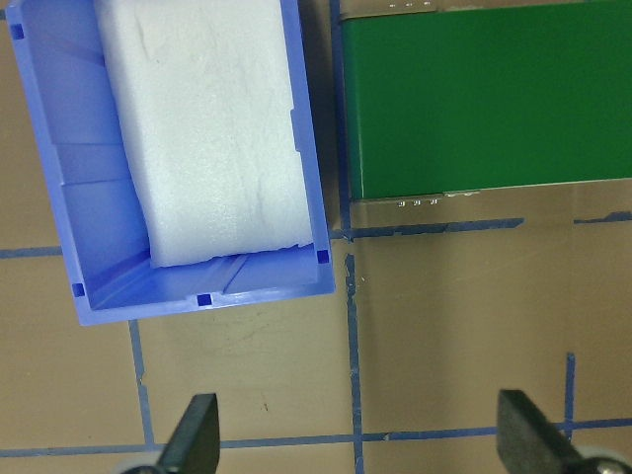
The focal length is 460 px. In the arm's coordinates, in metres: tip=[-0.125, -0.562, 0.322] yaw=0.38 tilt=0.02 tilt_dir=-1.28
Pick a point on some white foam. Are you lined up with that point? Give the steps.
White foam: at (198, 71)
Spot straight below the gripper: (337, 279)
Gap right in the image: about -0.122 m
Gap up in the image: about 0.178 m
Image right, in the arm's axes = (cos(yaw), sin(yaw)) = (cos(0.38), sin(0.38)) = (0.929, 0.371)
Image up, in the arm's axes = (-sin(yaw), cos(yaw)) = (-0.371, 0.929)
Move = gap right * image right + gap up * image up = -0.122 * (0.929, 0.371) + 0.178 * (-0.371, 0.929) = (-0.179, 0.120) m
New position = tip + move = (-0.125, -0.562) + (-0.179, 0.120) = (-0.304, -0.442) m
Length of the move = sqrt((-0.179)^2 + 0.120^2) = 0.216 m
Lined up (within 0.02 m)? 0.216 >= 0.02, so no
